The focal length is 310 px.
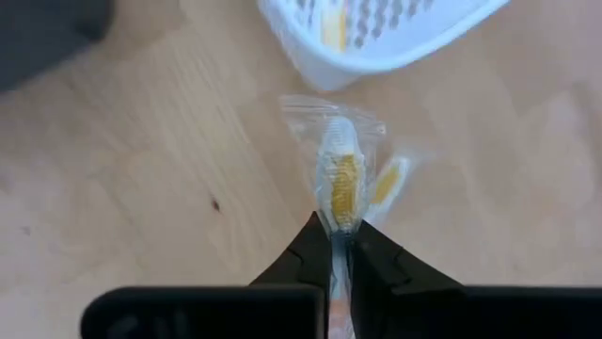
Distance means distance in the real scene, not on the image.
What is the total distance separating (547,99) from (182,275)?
0.745 ft

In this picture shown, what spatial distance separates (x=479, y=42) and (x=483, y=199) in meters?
0.09

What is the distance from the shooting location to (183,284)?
0.17 meters

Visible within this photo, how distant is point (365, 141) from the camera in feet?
0.55

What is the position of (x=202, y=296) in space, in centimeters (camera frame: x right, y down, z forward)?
(-1.1, 1.4, 3.4)

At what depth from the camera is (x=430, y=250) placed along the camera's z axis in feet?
0.56

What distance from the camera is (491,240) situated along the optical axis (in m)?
0.17

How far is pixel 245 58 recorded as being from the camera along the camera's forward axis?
16.2cm

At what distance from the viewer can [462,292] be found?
0.116 ft

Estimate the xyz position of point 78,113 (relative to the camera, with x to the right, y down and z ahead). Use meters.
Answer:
(-0.119, -0.030, 0.159)

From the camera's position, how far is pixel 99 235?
0.535 feet

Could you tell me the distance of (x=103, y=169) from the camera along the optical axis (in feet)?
0.53

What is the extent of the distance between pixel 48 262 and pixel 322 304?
19.1 centimetres

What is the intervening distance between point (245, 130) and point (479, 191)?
0.443 ft
